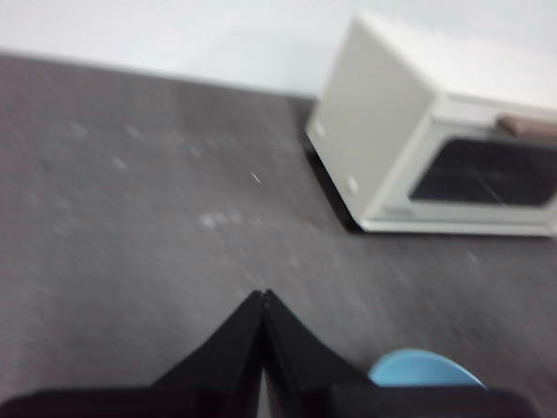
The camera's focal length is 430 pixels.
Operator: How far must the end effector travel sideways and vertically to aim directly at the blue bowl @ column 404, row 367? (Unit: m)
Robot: right by 0.110 m and down by 0.157 m
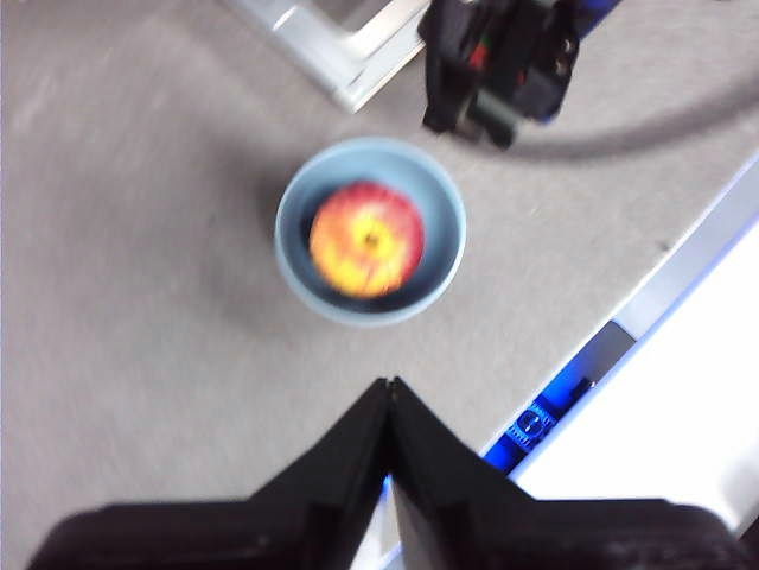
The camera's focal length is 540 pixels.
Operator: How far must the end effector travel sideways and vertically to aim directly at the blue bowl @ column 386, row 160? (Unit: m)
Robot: left by 0.003 m and up by 0.023 m
